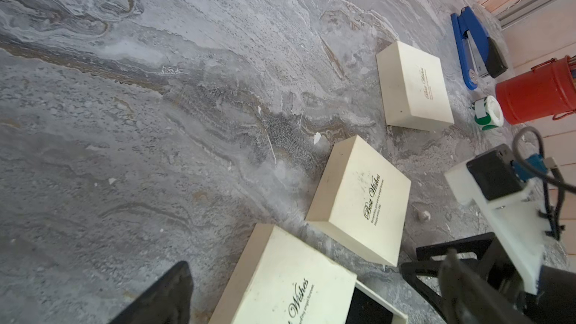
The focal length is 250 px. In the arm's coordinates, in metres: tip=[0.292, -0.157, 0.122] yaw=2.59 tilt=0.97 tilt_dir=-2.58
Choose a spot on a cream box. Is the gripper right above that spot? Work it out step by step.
Cream box: pixel (293, 298)
Where the gripper would land: (234, 249)
Offset right in the image ≈ 0.030 m
Offset up in the image ≈ -0.026 m
Image right, in the arm's axes = (cos(yaw), sin(yaw)) = (cos(2.59), sin(2.59)) = (-0.852, 0.524)
Image up, in the arm's axes = (-sin(yaw), cos(yaw)) = (-0.524, -0.852)
Move = offset right × image right + offset up × image up = 0.030 × (-0.852, 0.524) + (-0.026) × (-0.524, -0.852) = (-0.012, 0.038) m
Target = tip + move = (0.292, -0.157) + (-0.012, 0.038) = (0.280, -0.119) m
Length of the move = √((-0.012)² + 0.038²) = 0.040 m
Lined up (within 0.02 m)? 0.040 ≥ 0.02, so no
